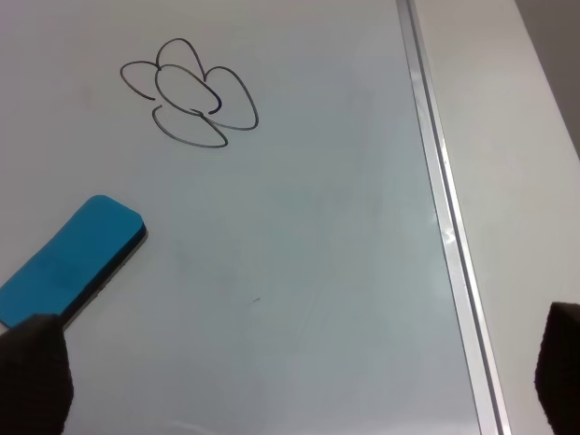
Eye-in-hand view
Q: Of the point at [51, 370] and the point at [15, 101], which one is farther from the camera?
A: the point at [15, 101]
Q: Find the depth of the point at [259, 327].
A: 40.0 centimetres
Q: is the point at [54, 150] behind the point at [286, 30] depth-wise
A: nope
Q: In this picture, how far from the camera is the point at [459, 160]?
A: 50.5 centimetres
Q: I want to know how far the point at [480, 79] is from the camera.
A: 57.2 centimetres
Q: What's the length of the vector from the point at [480, 79] to the point at [459, 160]?
A: 11.7 centimetres
Q: Q: distance between the point at [15, 101] and the point at [51, 370]?
A: 49.7 centimetres
